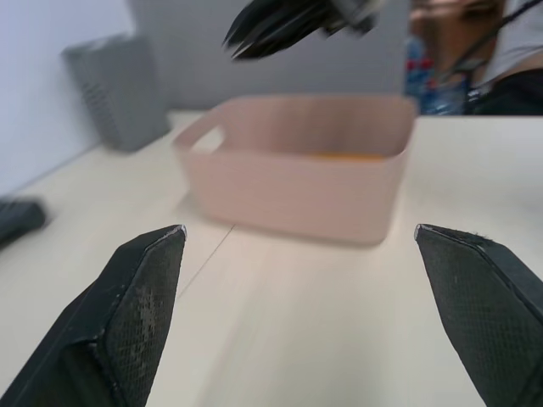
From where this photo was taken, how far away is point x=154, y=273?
Point x=154, y=273 sits 7.5 centimeters from the camera.
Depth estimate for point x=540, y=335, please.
Point x=540, y=335 has a depth from the camera of 5.6 centimeters.
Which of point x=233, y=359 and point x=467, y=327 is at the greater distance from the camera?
Of point x=233, y=359 and point x=467, y=327, the one with the larger depth is point x=233, y=359.
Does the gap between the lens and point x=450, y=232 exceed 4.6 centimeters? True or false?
true
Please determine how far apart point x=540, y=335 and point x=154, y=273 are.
Point x=154, y=273 lies at a distance from point x=540, y=335 of about 7.5 centimeters.
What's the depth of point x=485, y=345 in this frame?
From where the picture was taken, point x=485, y=345 is about 7.0 centimeters away.
